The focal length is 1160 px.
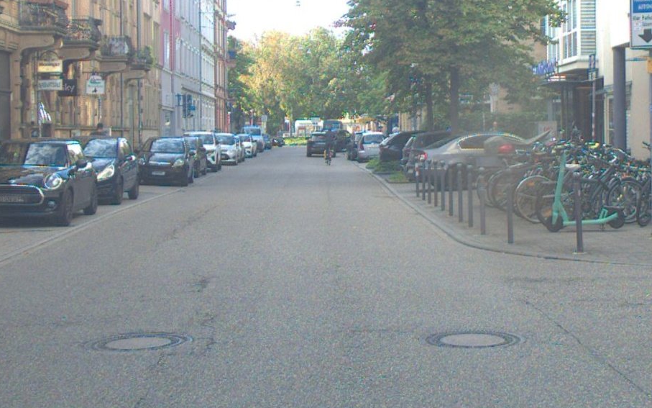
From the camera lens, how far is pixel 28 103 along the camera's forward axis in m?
36.7

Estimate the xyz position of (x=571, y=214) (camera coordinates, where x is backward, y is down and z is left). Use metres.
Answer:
(-16.73, 0.15, -3.56)

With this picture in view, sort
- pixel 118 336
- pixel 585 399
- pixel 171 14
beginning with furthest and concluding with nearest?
1. pixel 171 14
2. pixel 118 336
3. pixel 585 399

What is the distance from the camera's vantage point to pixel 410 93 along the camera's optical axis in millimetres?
46161

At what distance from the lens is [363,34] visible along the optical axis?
122 feet

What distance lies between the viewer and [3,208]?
19764 millimetres

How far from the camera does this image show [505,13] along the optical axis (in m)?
33.9

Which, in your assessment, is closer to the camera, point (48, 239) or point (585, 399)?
point (585, 399)

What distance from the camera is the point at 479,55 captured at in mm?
35227

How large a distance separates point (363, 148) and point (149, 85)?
11794mm

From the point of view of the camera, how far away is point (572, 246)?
14.5m

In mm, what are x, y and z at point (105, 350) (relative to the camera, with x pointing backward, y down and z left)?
(-8334, 973, 1552)

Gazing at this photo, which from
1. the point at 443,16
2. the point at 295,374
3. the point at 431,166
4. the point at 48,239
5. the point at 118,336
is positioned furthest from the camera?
the point at 443,16

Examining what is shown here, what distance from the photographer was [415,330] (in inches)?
348

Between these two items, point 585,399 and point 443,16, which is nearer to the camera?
point 585,399

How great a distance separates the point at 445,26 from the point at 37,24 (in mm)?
13083

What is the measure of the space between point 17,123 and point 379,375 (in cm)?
2983

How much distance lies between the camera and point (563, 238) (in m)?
15.4

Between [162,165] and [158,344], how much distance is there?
28174 mm

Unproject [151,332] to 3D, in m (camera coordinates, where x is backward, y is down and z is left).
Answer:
(-8.98, 0.92, 1.32)

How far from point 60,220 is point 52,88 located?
17.9 metres

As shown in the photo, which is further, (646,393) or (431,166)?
(431,166)

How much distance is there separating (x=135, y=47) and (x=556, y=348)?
52.0 metres
